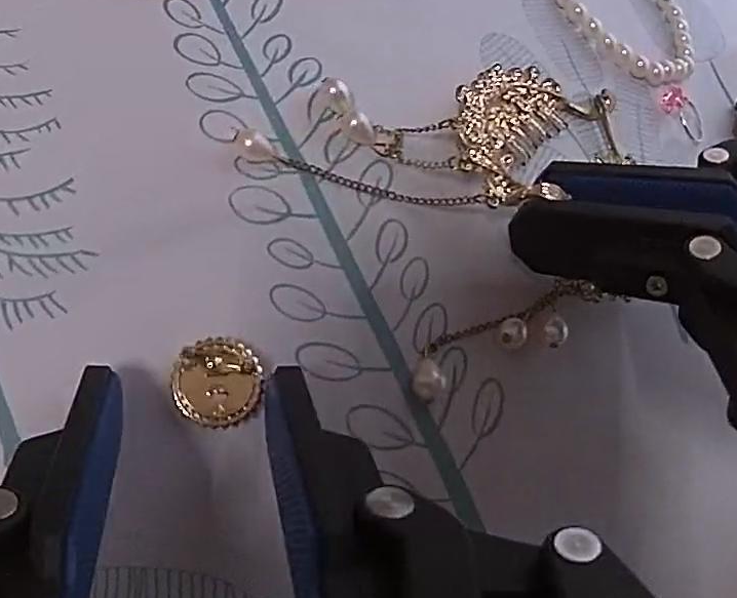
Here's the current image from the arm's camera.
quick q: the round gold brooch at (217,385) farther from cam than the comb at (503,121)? no
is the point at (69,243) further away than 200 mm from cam no
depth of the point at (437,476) approximately 14.2 cm
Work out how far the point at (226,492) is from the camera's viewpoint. approximately 12.7 cm
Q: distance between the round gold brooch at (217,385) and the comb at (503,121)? approximately 10.6 cm
